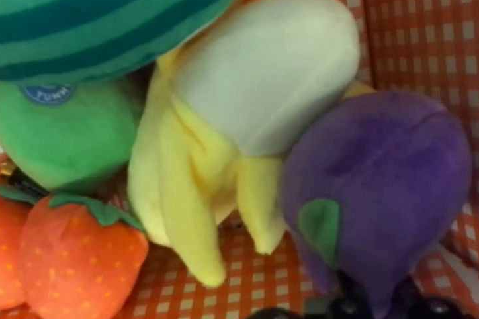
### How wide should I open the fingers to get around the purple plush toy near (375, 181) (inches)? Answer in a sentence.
To grasp the purple plush toy near (375, 181), the gripper must open about 2.1 in.

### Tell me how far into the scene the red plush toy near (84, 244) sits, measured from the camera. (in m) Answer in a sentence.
The red plush toy near (84, 244) sits 0.185 m from the camera.

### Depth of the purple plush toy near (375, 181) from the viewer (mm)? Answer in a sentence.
Measured from the camera, the purple plush toy near (375, 181) is 138 mm away.

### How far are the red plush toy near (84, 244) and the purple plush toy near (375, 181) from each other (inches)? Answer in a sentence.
Going straight from the red plush toy near (84, 244) to the purple plush toy near (375, 181) covers 4.5 in.

